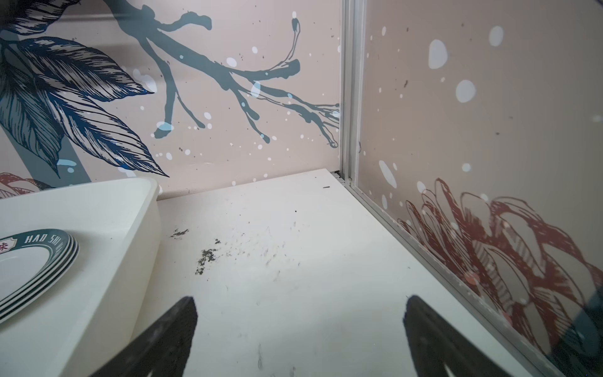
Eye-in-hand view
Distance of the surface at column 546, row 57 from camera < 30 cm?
yes
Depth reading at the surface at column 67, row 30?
34.9 cm
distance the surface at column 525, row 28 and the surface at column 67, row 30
61.1 cm
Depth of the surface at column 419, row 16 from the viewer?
28.3 cm
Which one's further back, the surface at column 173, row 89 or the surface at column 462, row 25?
the surface at column 173, row 89
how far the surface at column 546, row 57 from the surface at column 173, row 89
52.1 cm
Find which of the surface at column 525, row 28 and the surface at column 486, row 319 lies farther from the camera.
the surface at column 486, row 319
